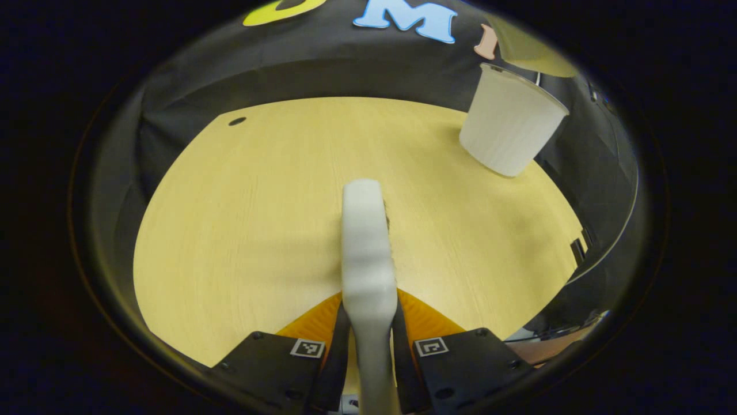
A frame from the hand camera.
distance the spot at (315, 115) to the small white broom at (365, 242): 44.5 cm
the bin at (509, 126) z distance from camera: 24.6 cm
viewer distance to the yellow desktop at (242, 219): 21.4 cm
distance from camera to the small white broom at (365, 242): 13.1 cm
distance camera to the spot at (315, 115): 41.5 cm
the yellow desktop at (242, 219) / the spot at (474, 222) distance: 34.2 cm
